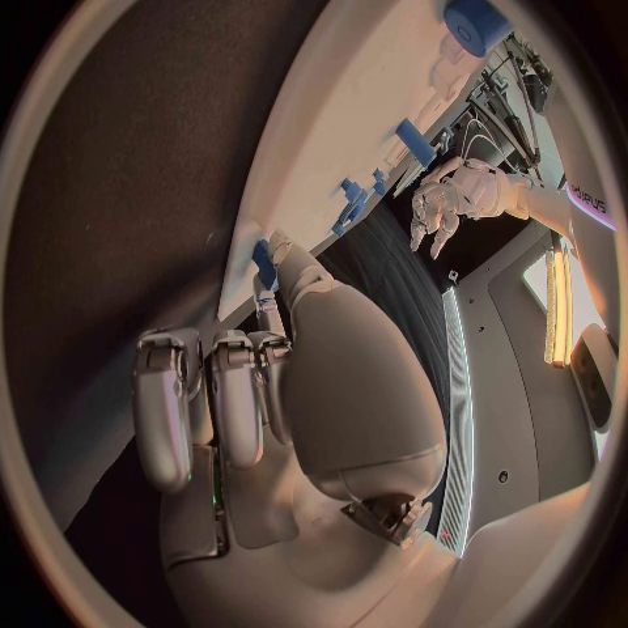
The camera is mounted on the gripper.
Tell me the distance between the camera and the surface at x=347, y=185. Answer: Looks like 124 millimetres.
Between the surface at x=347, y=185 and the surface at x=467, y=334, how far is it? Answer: Around 2556 millimetres, point to point.
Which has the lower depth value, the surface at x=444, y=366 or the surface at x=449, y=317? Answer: The surface at x=444, y=366 is nearer.
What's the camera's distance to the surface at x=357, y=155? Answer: 111 millimetres or so.
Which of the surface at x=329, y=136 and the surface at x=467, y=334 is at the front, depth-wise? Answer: Going with the surface at x=329, y=136.
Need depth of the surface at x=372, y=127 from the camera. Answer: The depth is 88 millimetres.
